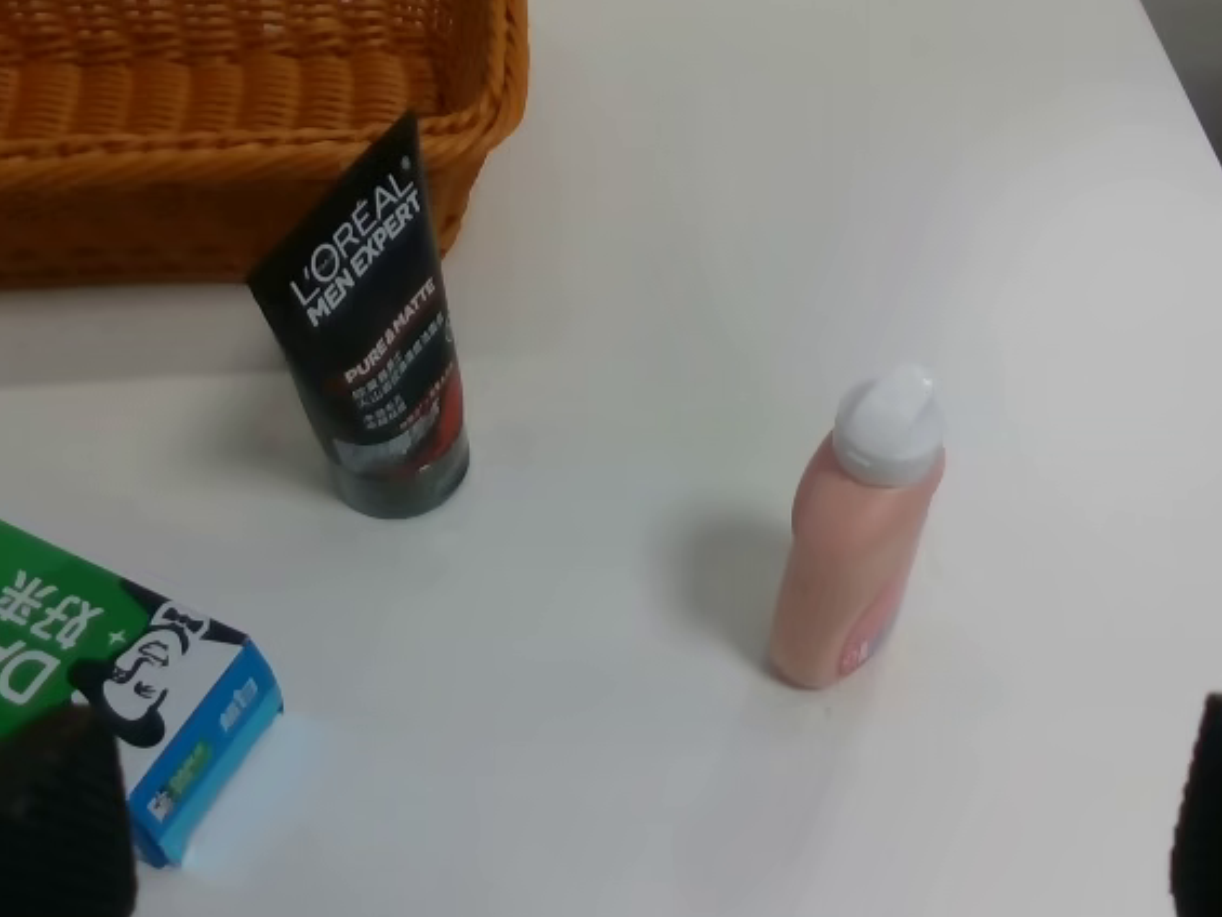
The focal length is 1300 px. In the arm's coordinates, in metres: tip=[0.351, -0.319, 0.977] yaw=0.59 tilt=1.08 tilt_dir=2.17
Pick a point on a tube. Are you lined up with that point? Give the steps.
Tube: at (373, 325)
Where the gripper would land, going straight down: below the image
Offset right in the image ≈ -0.081 m
Offset up in the image ≈ 0.224 m
Image right, in the arm's axes = (cos(yaw), sin(yaw)) = (cos(0.59), sin(0.59)) = (0.831, 0.556)
Image up, in the arm's axes = (-sin(yaw), cos(yaw)) = (-0.556, 0.831)
Move = offset right × image right + offset up × image up = -0.081 × (0.831, 0.556) + 0.224 × (-0.556, 0.831) = (-0.192, 0.141) m
Target = tip + move = (0.351, -0.319) + (-0.192, 0.141) = (0.159, -0.178) m
Distance to move = √((-0.192)² + 0.141²) = 0.238 m
Lined up (within 0.02 m)? 0.238 ≥ 0.02, so no
